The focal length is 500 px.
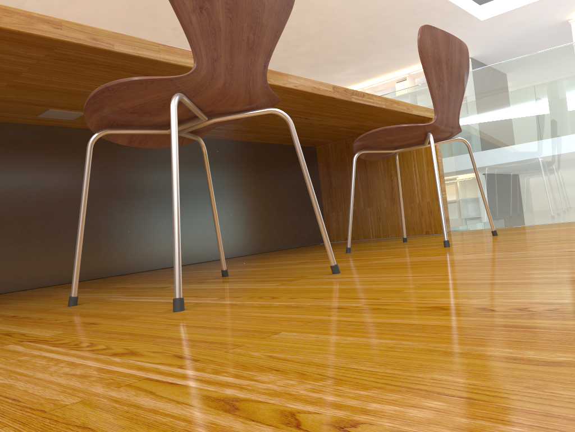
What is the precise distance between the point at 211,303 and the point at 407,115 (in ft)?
5.59

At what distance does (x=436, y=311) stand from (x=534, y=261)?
0.45 metres

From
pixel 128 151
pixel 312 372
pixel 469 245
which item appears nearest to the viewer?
pixel 312 372

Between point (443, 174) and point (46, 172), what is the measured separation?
174 centimetres

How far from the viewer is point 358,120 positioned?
2.25 meters

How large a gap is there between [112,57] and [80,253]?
489 millimetres

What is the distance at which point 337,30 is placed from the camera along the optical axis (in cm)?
715

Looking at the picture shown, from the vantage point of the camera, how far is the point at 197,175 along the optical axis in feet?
7.29

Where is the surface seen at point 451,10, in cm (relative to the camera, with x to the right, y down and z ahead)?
(223, -278, 677)

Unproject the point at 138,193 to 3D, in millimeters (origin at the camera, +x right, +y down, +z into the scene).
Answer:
(-595, -89, 1989)

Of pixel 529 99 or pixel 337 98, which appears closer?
pixel 337 98

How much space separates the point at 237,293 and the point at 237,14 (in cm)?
52

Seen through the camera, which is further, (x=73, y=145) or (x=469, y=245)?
(x=73, y=145)

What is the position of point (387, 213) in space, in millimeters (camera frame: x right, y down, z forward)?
(523, -13, 2596)

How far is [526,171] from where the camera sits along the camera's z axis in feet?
7.46

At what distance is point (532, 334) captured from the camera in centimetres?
40

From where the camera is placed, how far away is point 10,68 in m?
1.19

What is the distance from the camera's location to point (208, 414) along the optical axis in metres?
0.30

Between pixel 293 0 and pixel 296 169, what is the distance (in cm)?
167

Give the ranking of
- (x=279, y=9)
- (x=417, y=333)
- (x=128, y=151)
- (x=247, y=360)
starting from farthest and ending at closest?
(x=128, y=151) → (x=279, y=9) → (x=417, y=333) → (x=247, y=360)

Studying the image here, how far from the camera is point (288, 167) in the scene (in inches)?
106

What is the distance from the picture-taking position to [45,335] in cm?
67

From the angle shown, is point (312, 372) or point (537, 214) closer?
point (312, 372)
